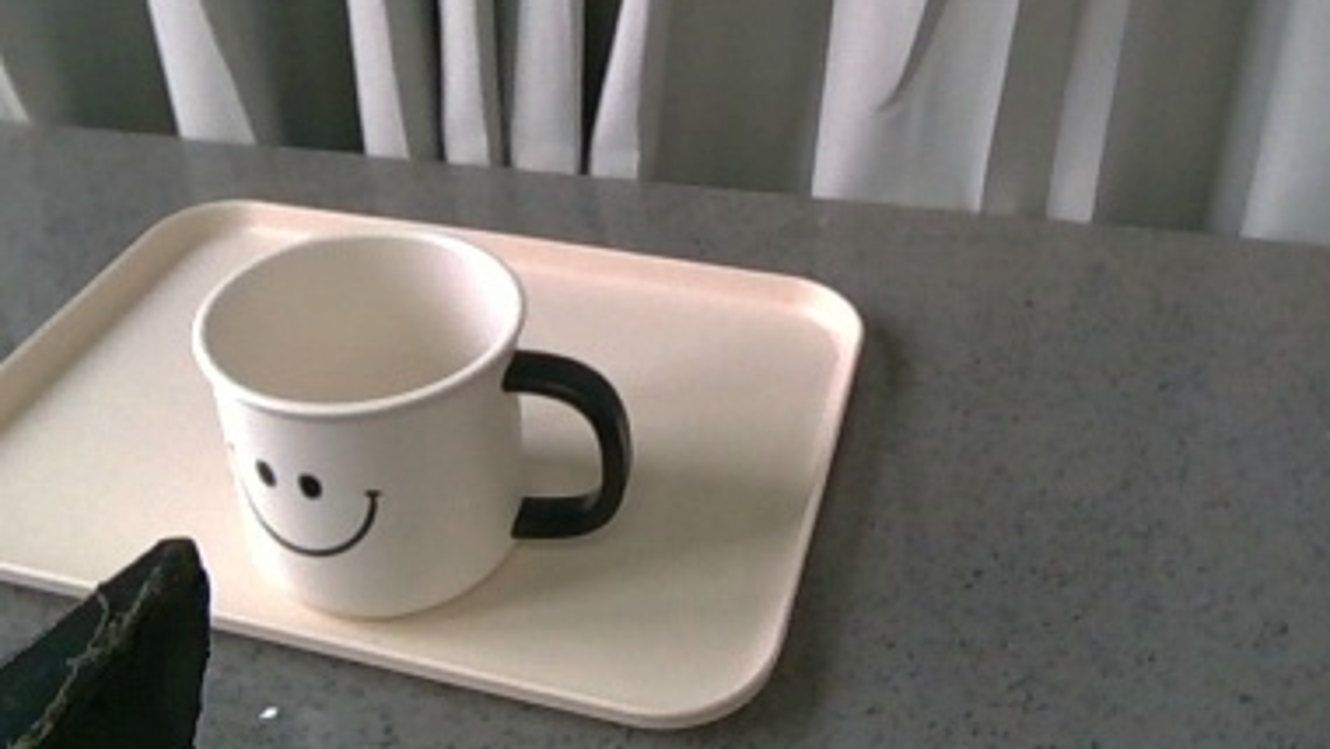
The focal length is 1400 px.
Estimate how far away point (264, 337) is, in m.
0.43
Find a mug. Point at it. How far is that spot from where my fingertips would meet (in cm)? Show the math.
Where the fingertips would meet: pixel (782, 588), depth: about 10.0 cm
Mug: pixel (365, 365), depth: about 46.1 cm
Forward = object depth - fingertip depth = 46.1 - 10.0 = 36.1 cm
Right of the fingertips: about -10.9 cm
Down from the fingertips: about 0.7 cm
Total distance = sqrt(forward^2 + right^2 + down^2) = sqrt(36.1^2 + (-10.9)^2 + 0.7^2) = 37.7 cm
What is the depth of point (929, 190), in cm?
62.7
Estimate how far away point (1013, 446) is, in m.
0.49
